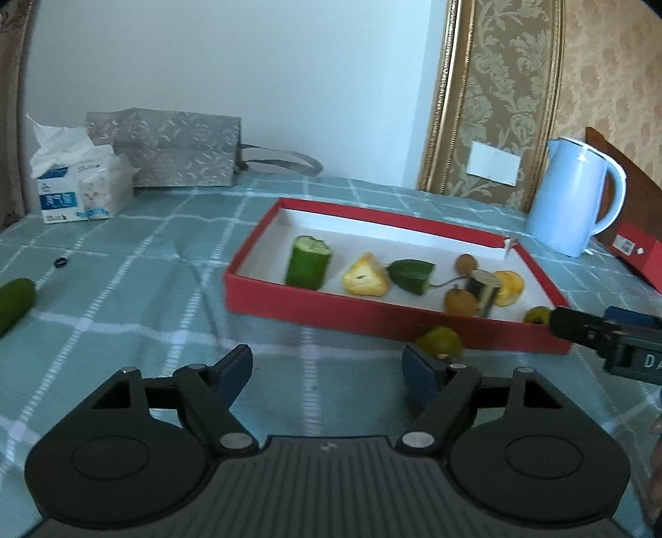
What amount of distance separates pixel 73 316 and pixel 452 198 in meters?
0.726

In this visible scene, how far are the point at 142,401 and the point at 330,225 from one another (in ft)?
1.074

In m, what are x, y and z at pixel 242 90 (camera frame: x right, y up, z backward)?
(-0.212, 0.458, -0.647)

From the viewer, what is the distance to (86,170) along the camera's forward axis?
0.976 feet

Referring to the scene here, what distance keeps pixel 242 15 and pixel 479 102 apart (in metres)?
0.634

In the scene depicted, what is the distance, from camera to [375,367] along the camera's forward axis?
0.203m

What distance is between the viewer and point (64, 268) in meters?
0.232

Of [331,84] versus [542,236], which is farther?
[331,84]

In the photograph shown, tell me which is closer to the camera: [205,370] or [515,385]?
[515,385]

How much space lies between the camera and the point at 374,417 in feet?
0.549

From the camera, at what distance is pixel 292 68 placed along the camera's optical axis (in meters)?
0.635

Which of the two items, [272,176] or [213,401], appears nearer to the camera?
[213,401]

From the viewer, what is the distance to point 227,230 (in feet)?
1.140

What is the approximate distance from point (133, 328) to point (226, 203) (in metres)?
0.272

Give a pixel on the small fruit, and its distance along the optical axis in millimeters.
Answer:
(439, 342), 188 millimeters

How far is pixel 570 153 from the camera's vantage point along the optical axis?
0.441 meters

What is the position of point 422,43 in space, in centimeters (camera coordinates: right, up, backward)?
(24.6, 61.0, -61.6)

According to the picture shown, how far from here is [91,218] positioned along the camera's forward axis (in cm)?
32.6
